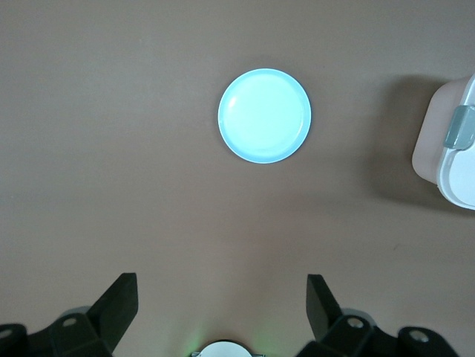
In this image, the depth of the light blue plate at x=264, y=114 is roughly 587 mm.
The light blue plate at x=264, y=114 is approximately 185 mm in width.
